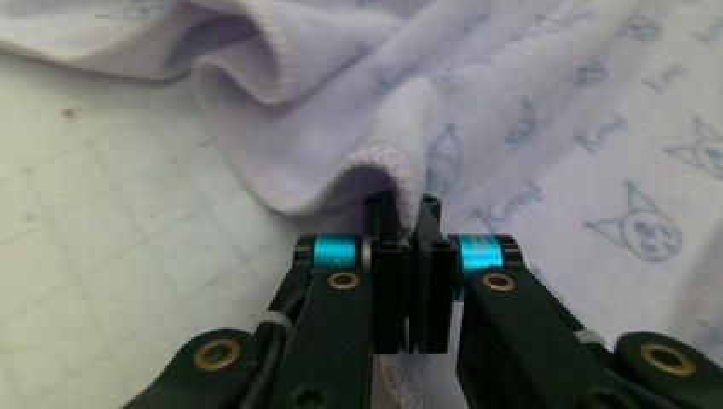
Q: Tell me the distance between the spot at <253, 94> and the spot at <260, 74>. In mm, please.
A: Around 8 millimeters.
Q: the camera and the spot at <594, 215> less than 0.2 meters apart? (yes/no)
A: Yes.
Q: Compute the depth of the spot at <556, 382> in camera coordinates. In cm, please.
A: Around 5.0 centimeters.
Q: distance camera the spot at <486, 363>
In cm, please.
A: Around 6.9 centimeters.
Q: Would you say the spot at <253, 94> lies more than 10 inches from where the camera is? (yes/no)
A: No.
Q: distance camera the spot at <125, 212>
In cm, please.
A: Around 11.4 centimeters.
